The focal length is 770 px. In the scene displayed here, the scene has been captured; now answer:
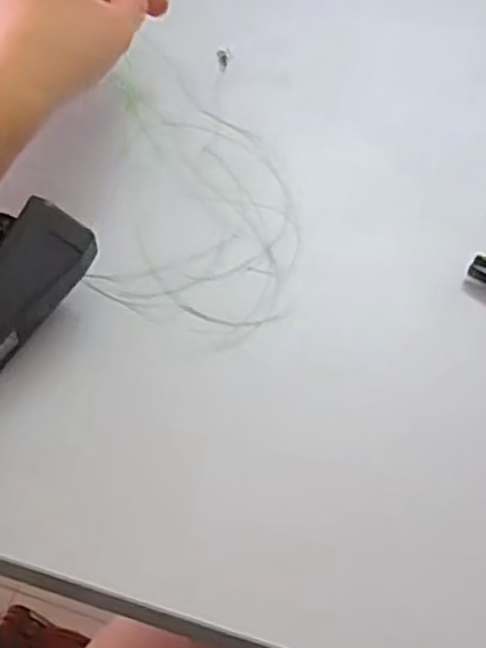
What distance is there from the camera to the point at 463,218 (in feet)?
1.265

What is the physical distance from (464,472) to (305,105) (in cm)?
21.1

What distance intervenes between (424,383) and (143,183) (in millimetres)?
165

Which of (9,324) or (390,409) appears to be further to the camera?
(390,409)

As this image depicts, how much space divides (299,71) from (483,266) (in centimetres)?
16.1

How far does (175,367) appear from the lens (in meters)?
0.331

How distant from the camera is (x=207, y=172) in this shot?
1.298 feet

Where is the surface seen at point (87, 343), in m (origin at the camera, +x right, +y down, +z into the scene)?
(-0.067, 0.009, 0.325)

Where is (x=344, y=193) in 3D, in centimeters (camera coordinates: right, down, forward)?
(4.8, -6.2, 39.0)

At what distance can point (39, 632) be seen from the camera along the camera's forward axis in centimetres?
55.8

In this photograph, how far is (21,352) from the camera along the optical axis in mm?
311

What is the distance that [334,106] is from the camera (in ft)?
1.406

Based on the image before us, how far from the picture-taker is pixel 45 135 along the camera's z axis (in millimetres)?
389

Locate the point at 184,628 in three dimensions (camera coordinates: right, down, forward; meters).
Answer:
(-0.024, 0.124, 0.302)

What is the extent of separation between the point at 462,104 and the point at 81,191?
0.687 feet

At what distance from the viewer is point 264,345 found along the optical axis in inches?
13.42

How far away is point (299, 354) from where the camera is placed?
34.6 centimetres

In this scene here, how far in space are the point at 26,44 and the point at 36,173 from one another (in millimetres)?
65
